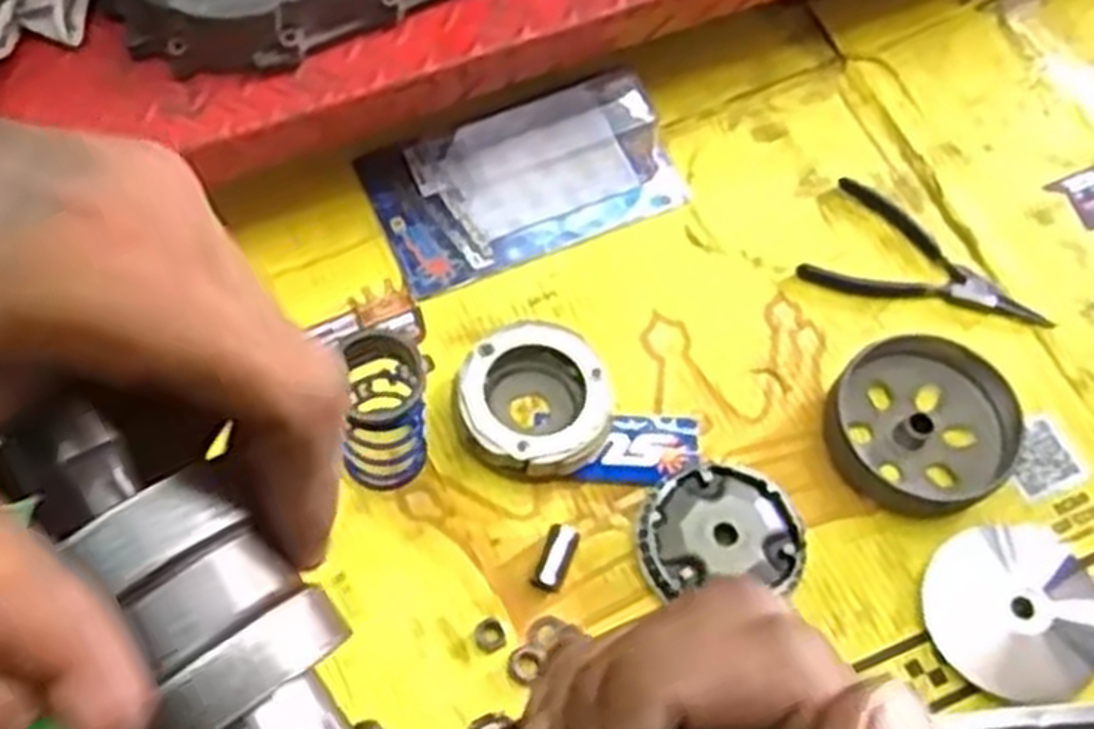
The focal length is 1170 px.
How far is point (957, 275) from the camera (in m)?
0.815
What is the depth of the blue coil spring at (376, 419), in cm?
71.6
